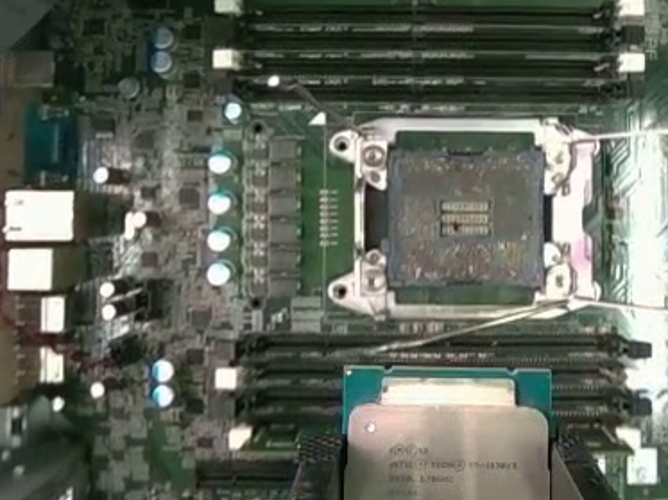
> Relative to the open socket, is steering to the left a move toward or away from it?
Away from.
> What sign is the cpu's horizontal offset from centre if leftward counts as positive, negative or positive?
Negative.
> To drop the open socket out of the shot soonest, which way should the camera pan, left or right?
Left.
> Suppose a lens blur is added that grows stronger with distance from the camera. Which of the cpu or the open socket would be more blurred?
The open socket.
